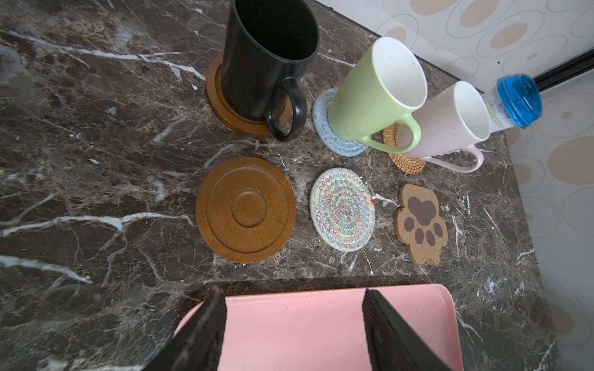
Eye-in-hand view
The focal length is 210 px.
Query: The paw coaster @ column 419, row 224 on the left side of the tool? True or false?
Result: False
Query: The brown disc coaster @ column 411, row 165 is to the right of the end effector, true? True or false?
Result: True
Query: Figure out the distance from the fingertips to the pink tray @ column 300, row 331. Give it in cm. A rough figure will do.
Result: Approximately 17 cm
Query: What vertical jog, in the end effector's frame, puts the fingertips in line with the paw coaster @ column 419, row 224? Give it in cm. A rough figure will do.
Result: Down 12 cm
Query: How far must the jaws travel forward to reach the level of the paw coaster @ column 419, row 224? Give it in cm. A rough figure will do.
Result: Approximately 21 cm
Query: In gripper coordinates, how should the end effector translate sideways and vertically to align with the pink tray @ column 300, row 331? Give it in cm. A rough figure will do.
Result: Right 1 cm; down 15 cm
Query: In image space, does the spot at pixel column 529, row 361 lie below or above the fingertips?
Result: Below
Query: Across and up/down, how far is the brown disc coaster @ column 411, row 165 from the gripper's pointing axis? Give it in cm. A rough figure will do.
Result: Right 20 cm; down 5 cm
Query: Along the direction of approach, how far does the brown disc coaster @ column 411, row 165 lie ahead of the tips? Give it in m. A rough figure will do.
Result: Approximately 0.28 m
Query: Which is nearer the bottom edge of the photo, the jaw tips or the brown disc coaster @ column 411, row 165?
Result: The jaw tips
